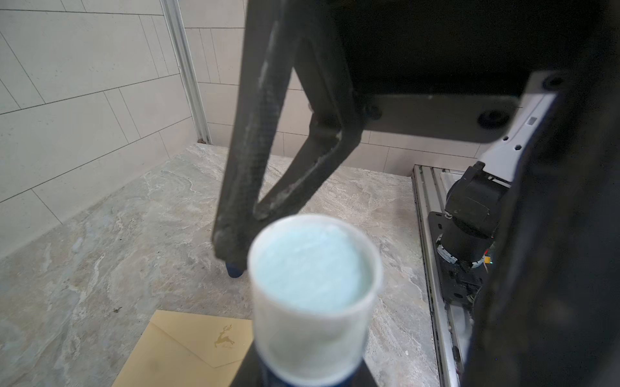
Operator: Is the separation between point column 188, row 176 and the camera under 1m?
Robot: yep
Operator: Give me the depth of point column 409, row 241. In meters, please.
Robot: Approximately 0.417m.
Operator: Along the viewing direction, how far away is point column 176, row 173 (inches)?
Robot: About 23.9in from the camera.
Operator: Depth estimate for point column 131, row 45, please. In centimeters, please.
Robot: Around 54.3cm.
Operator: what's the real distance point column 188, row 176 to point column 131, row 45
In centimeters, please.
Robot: Best guess: 32.8cm.
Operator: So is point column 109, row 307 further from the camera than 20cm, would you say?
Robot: yep
